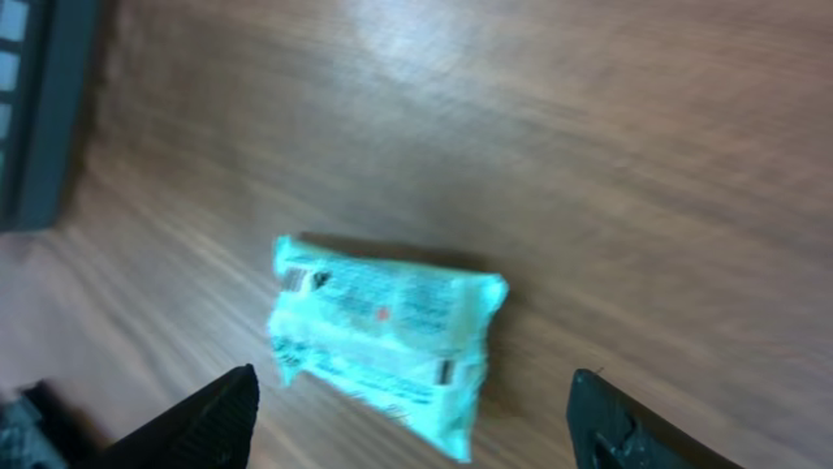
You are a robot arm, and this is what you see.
Q: Where's the light blue wipes pack at 380,321 relative to the claw, left or right?
A: I'm going with left.
Q: How far must the jaws travel forward to reach the level of the light blue wipes pack at 380,321? A rough figure will do.
A: 3 inches in the pointing direction.
